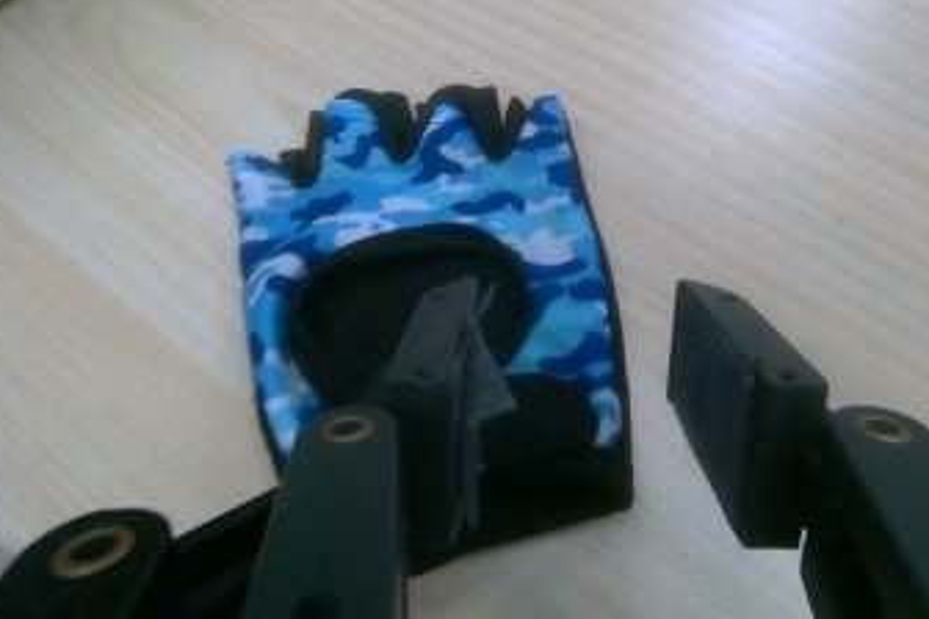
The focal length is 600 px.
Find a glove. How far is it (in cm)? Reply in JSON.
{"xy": [421, 200], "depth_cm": 15.0}
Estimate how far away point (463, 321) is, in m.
0.09
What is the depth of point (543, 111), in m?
0.17
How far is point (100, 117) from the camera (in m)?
0.17
